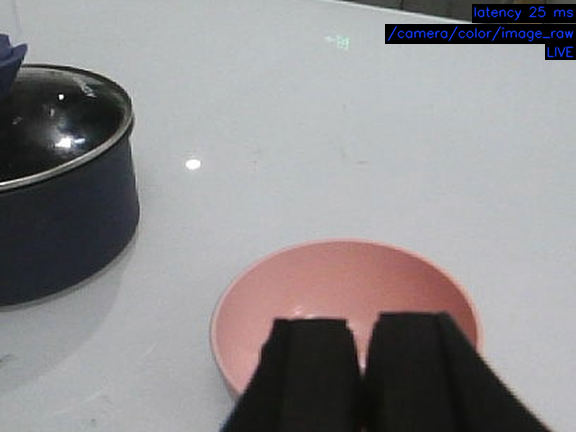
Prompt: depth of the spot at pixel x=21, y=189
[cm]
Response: About 40.1 centimetres.

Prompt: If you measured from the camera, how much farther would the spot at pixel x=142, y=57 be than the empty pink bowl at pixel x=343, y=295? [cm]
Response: About 38.2 centimetres.

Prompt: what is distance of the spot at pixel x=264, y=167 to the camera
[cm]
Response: About 58.6 centimetres.

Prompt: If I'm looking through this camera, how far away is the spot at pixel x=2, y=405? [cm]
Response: About 39.0 centimetres.

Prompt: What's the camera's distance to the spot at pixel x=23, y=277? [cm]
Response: About 43.8 centimetres.

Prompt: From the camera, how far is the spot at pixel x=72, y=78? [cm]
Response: About 49.8 centimetres.

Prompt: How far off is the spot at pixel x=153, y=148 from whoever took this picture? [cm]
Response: About 61.3 centimetres.

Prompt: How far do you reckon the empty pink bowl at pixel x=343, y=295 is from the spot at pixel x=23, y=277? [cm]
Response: About 19.3 centimetres.

